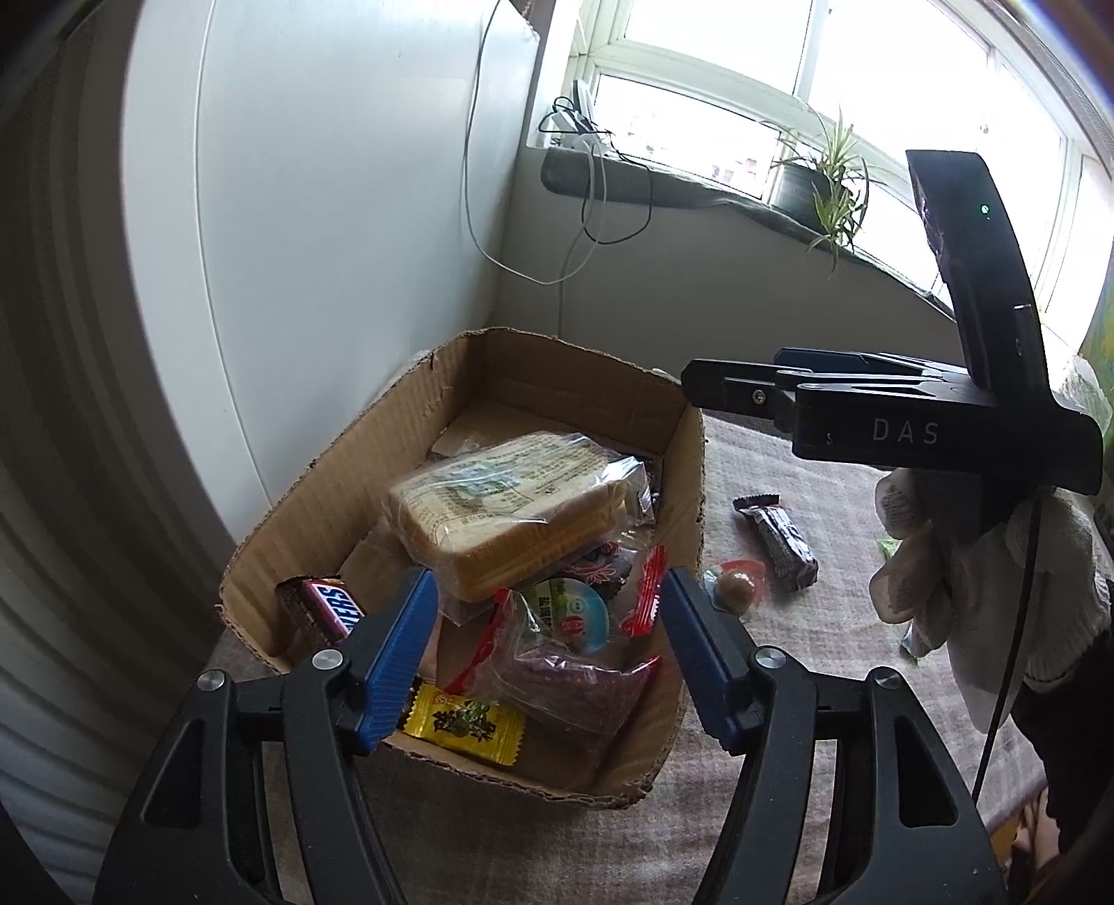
Suppose the potted plant gets nudged to the right in the picture; would it end up more centred?
Answer: no
If the potted plant slid sideways at a constant speed, which way, left or right, would get it out of the photo sooner?
Answer: right
